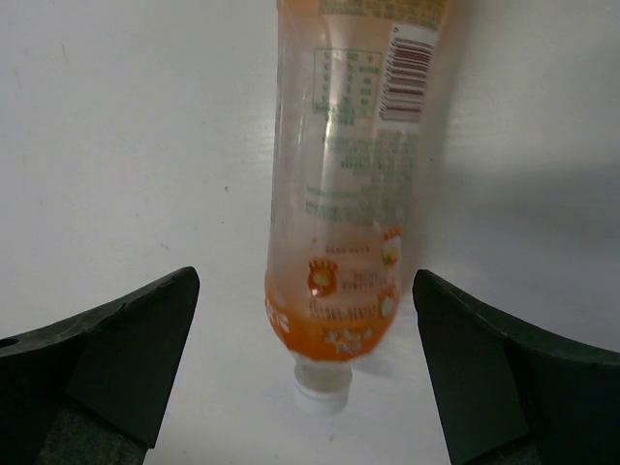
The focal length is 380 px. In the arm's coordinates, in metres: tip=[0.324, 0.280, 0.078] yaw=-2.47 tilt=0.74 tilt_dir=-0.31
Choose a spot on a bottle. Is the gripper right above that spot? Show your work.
Bottle: pixel (354, 57)
Going straight down, the gripper lands at: (304, 277)
Offset right in the picture ≈ 0.018 m
Offset up in the picture ≈ 0.079 m
Picture right, in the arm's axes = (cos(yaw), sin(yaw)) = (cos(-2.47), sin(-2.47)) = (-0.783, -0.622)
Picture up, in the arm's axes = (-sin(yaw), cos(yaw)) = (0.622, -0.783)
Move = offset right × picture right + offset up × picture up = 0.018 × (-0.783, -0.622) + 0.079 × (0.622, -0.783) = (0.035, -0.073) m
Goal = tip + move = (0.324, 0.280) + (0.035, -0.073) = (0.359, 0.207) m
Distance to move = √(0.035² + (-0.073)²) = 0.081 m
Lined up (within 0.02 m)? 0.081 ≥ 0.02, so no
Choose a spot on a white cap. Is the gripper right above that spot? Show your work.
White cap: pixel (324, 402)
Going straight down, the gripper lands at: (304, 277)
Offset right in the picture ≈ -0.003 m
Offset up in the picture ≈ -0.076 m
Picture right, in the arm's axes = (cos(yaw), sin(yaw)) = (cos(-2.47), sin(-2.47)) = (-0.783, -0.622)
Picture up, in the arm's axes = (-sin(yaw), cos(yaw)) = (0.622, -0.783)
Move = offset right × picture right + offset up × picture up = -0.003 × (-0.783, -0.622) + (-0.076) × (0.622, -0.783) = (-0.045, 0.061) m
Goal = tip + move = (0.324, 0.280) + (-0.045, 0.061) = (0.279, 0.341) m
Distance to move = √((-0.045)² + 0.061²) = 0.076 m
Lined up (within 0.02 m)? 0.076 ≥ 0.02, so no
